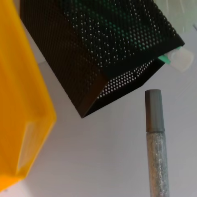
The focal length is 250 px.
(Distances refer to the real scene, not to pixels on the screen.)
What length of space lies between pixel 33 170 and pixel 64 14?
18.5 centimetres

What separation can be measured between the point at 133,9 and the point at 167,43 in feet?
0.112

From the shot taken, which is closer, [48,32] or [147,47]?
[147,47]

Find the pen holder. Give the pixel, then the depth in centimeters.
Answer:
[97, 49], 15.4 centimeters

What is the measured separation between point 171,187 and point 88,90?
203 millimetres

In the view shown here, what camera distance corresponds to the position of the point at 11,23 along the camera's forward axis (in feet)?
0.297

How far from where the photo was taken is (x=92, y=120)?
0.318 m

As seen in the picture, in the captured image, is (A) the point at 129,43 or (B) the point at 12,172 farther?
(B) the point at 12,172

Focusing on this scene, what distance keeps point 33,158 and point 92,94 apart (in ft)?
0.194

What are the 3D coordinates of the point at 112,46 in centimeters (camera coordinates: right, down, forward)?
(0.9, -3.3, 15.8)

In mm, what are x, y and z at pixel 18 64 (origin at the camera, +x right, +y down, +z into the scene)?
(-30, -13, 95)

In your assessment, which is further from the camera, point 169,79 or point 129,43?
point 169,79

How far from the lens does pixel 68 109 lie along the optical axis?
315 mm

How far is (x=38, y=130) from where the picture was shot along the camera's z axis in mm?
114

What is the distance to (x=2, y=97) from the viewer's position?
0.124m

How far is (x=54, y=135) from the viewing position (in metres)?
0.298

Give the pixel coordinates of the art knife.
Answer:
(155, 136)

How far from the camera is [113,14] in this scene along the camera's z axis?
0.552 ft

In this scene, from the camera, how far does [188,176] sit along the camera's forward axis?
0.322 m
